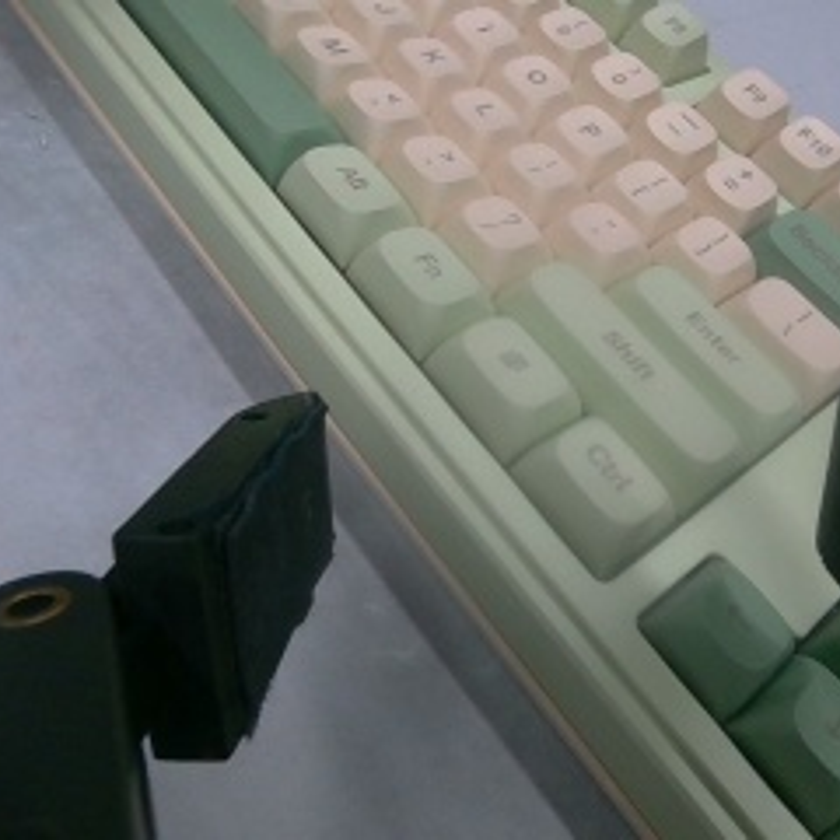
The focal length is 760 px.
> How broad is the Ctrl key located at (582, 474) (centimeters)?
2.2 cm
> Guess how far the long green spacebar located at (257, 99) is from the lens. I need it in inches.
5.6 in
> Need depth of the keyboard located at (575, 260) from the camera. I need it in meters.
0.146 m
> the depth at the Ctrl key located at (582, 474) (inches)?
4.6 in
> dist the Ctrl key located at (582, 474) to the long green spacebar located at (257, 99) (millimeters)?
94 mm
